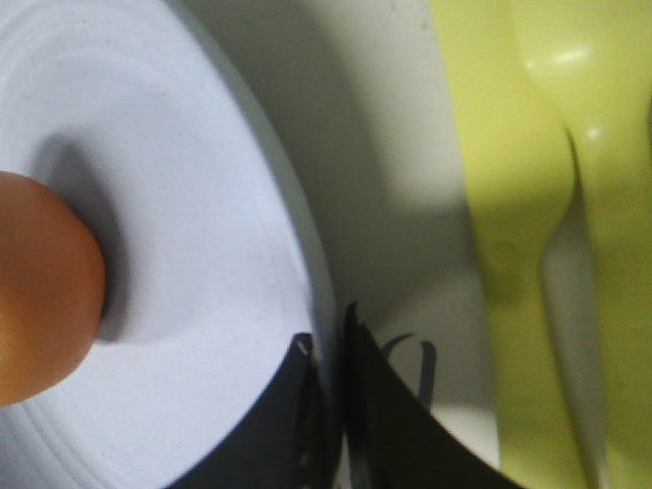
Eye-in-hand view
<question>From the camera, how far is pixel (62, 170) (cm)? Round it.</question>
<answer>17 centimeters</answer>
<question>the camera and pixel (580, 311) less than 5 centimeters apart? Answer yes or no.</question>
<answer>no</answer>
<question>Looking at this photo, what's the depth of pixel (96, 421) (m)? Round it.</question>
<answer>0.19 meters</answer>
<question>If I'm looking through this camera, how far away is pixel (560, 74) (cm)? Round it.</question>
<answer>10 centimeters</answer>
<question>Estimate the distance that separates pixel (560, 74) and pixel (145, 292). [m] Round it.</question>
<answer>0.13 meters</answer>
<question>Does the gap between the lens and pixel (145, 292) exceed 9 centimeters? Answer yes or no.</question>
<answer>yes</answer>
